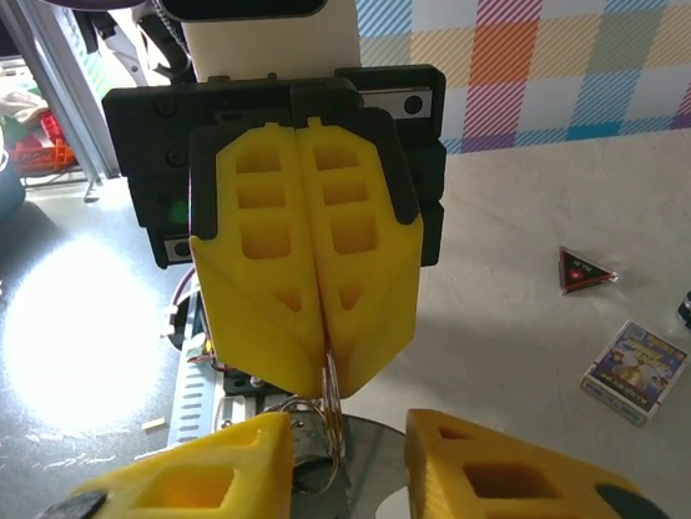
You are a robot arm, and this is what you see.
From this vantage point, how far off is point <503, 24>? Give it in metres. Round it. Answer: 0.65 metres
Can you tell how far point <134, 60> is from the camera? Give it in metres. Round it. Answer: 0.42 metres
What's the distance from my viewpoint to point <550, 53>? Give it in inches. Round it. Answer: 27 inches
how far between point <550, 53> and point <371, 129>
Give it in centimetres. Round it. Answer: 68 centimetres
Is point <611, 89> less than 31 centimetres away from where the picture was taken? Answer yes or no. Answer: No
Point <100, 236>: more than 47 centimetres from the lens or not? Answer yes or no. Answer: Yes
